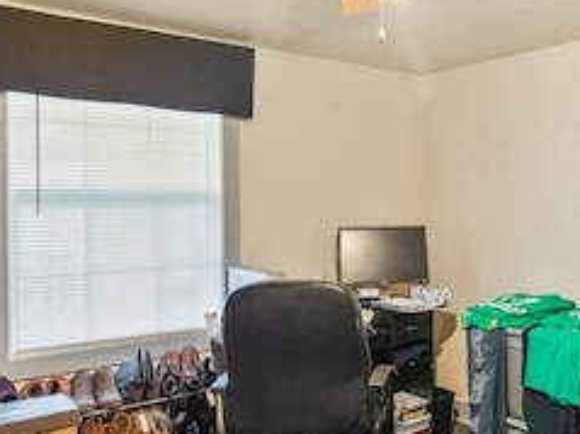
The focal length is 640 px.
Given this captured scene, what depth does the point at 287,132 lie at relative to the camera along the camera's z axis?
394 centimetres

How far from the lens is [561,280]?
3.31m

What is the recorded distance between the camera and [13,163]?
11.2 feet

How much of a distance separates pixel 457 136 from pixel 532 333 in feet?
5.85

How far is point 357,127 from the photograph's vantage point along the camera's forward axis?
4137 millimetres

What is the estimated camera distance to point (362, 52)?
3.80 m

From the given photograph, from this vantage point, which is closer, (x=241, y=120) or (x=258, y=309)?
(x=258, y=309)

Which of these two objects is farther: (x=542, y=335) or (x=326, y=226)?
(x=326, y=226)

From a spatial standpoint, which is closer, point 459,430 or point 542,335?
point 542,335

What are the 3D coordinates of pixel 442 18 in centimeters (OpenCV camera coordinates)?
(74, -96, 300)

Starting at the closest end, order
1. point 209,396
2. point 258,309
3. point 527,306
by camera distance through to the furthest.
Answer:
point 258,309 < point 527,306 < point 209,396

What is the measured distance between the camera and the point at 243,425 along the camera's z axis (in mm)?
2475

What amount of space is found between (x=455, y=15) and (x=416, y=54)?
0.83 m

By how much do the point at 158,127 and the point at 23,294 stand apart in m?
1.02

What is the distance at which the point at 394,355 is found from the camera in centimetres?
367

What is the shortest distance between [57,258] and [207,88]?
3.56 ft

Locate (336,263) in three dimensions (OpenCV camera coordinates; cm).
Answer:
(32, 28, 402)

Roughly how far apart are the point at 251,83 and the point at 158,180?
0.71 meters

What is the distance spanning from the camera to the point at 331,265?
4066mm

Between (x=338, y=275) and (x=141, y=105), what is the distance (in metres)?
1.42

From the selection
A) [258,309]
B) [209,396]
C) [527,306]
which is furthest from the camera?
[209,396]

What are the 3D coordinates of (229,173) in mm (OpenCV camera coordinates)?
(-280, -250, 3830)

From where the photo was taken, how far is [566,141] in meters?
3.25
